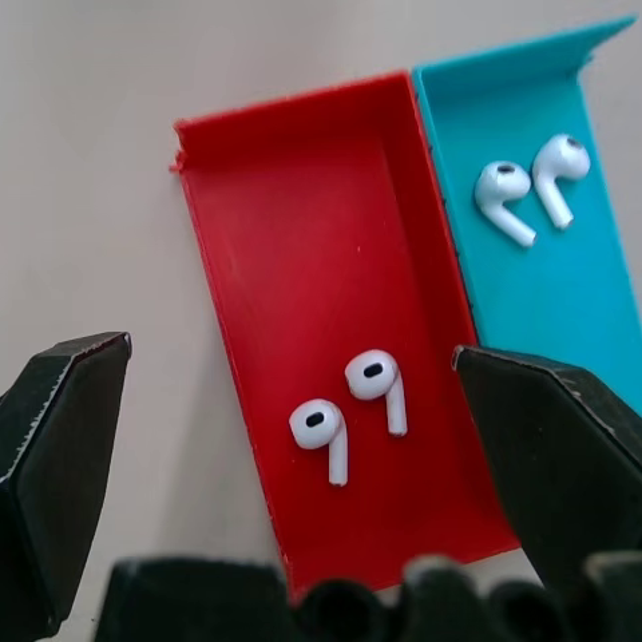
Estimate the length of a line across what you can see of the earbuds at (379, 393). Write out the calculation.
Actual size ≈ 2.9 cm
Opposite edges: (364, 353), (396, 435)
Size in pixels = √((396 - 364)² + (435 - 353)²) = 88 px
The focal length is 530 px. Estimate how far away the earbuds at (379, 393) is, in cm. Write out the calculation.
Depth = focal length · actual size / size in pixels = 530 · 2.9 / 88 = 17.5 cm
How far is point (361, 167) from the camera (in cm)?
17.4
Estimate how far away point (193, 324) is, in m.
0.169
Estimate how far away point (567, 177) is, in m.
0.173
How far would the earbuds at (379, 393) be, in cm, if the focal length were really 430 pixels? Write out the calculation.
Depth = focal length · actual size / size in pixels = 430 · 2.9 / 88 = 14.2 cm
